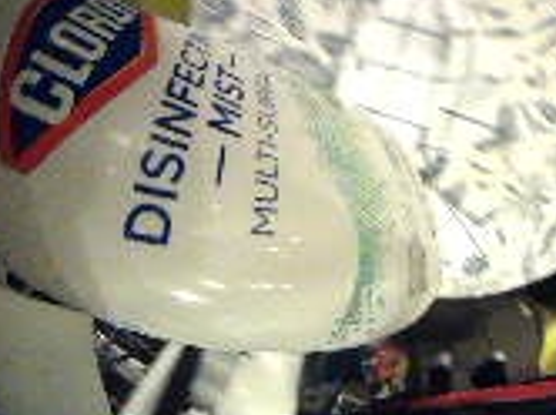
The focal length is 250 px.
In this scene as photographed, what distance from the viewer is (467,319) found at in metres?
1.309

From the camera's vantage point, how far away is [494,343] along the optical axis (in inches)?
53.03

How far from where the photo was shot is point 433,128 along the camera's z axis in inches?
9.92

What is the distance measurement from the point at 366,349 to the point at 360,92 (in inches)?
59.35

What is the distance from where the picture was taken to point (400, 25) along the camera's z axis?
0.207 metres

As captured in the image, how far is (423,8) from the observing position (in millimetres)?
184

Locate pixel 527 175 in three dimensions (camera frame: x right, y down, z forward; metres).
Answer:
(0.357, -0.024, 0.249)

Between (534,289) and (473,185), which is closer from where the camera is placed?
(473,185)

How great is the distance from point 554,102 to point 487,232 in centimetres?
23.1

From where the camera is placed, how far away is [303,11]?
0.270 metres

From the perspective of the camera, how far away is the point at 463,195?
0.990 ft

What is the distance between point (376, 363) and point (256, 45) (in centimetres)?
161.0

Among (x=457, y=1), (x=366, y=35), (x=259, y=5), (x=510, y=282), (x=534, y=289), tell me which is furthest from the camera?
(x=534, y=289)

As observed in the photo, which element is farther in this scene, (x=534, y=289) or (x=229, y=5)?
(x=534, y=289)

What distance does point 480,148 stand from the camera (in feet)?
0.863

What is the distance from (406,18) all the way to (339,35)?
9.4 cm

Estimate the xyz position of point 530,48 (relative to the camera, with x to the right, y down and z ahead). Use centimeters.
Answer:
(32.3, -19.6, 17.0)

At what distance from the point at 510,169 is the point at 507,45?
0.182 metres

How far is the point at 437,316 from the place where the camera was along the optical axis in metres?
1.376

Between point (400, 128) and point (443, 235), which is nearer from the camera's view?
point (400, 128)

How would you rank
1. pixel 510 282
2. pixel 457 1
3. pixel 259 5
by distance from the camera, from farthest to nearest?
1. pixel 510 282
2. pixel 259 5
3. pixel 457 1

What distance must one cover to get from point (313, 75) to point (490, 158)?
28.2cm

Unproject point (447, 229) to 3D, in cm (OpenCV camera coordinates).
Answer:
(23.0, 4.2, 30.5)
